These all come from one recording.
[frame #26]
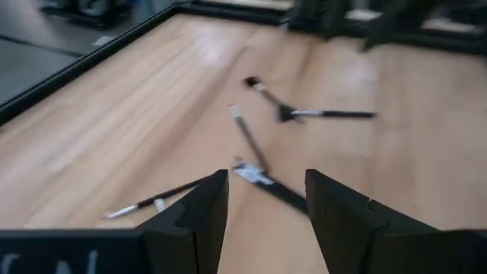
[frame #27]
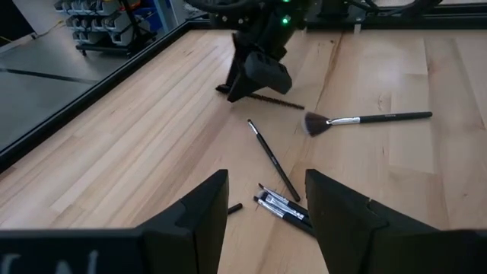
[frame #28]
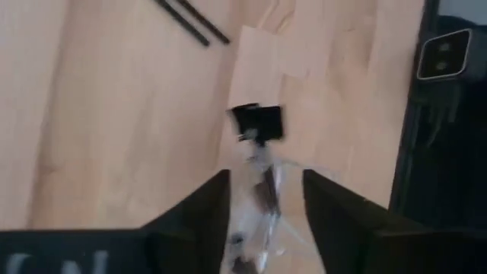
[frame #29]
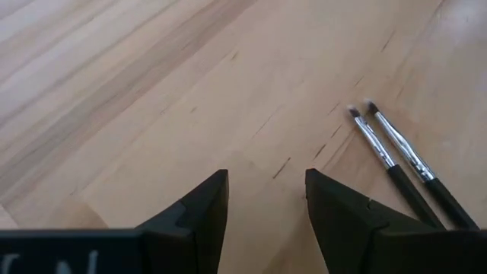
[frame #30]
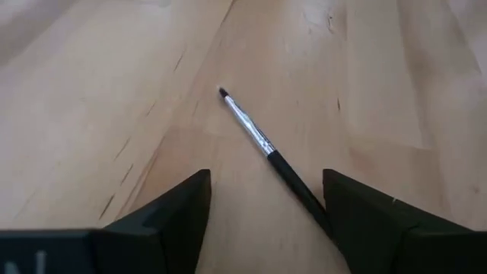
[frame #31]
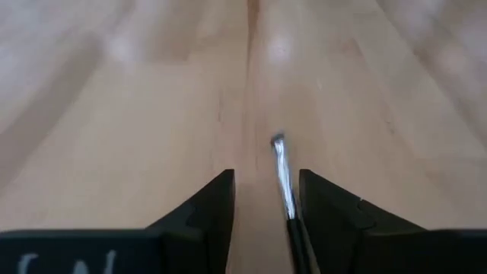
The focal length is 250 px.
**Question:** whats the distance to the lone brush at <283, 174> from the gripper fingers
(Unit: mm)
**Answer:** Distance from the fingertips to the lone brush at <283, 174>: 15 mm.

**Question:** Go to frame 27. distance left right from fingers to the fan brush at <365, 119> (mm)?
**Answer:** The left-right offset of the fan brush at <365, 119> with respect to the end effector is 137 mm to the right.

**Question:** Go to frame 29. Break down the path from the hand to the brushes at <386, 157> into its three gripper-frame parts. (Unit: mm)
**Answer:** Your fingertips get to the brushes at <386, 157> if you move the hand 60 mm to the right, 5 mm up and 16 mm forward.

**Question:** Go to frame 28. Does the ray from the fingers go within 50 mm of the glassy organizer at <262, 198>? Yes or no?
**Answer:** No

